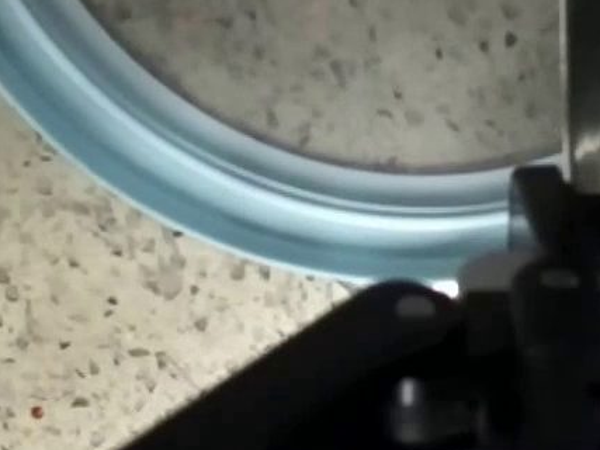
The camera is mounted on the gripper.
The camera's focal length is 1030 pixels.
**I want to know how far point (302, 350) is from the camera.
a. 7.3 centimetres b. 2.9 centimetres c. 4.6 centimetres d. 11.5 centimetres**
d. 11.5 centimetres

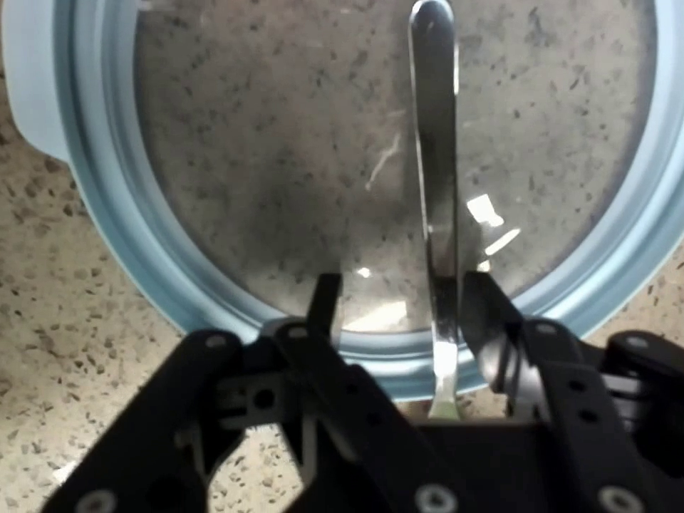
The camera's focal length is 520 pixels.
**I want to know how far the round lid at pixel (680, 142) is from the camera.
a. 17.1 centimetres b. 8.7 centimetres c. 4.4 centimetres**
a. 17.1 centimetres

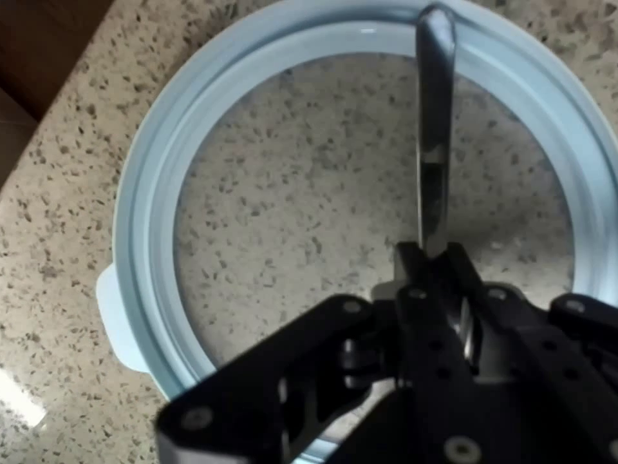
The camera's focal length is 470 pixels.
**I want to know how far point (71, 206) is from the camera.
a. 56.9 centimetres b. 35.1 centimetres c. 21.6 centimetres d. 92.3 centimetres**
c. 21.6 centimetres

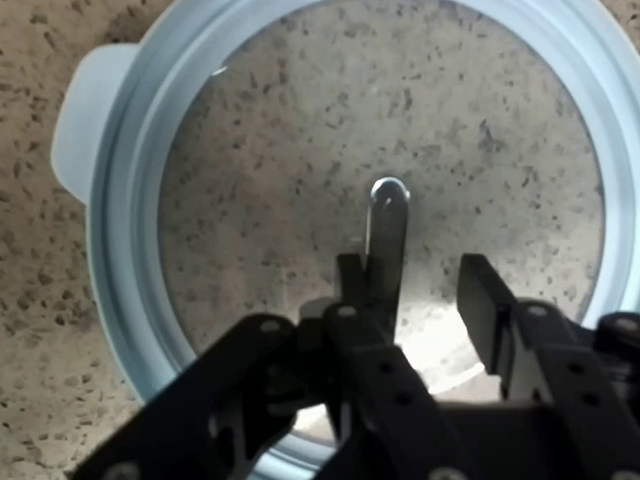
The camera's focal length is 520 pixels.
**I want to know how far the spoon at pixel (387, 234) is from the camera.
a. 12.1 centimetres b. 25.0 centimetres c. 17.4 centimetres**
c. 17.4 centimetres

